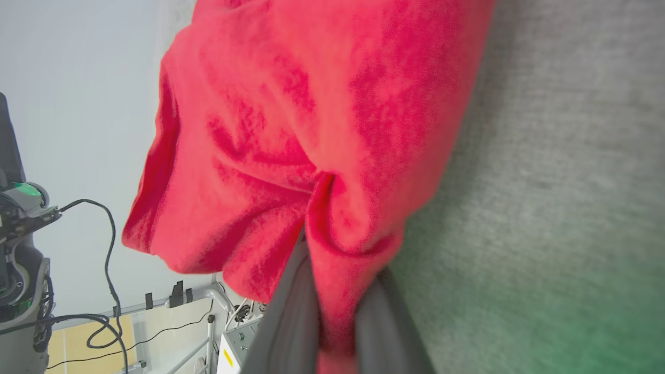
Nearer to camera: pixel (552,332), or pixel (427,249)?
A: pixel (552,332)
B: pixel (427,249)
A
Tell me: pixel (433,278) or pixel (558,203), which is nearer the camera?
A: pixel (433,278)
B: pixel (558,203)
B
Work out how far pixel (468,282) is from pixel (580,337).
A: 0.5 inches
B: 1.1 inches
B
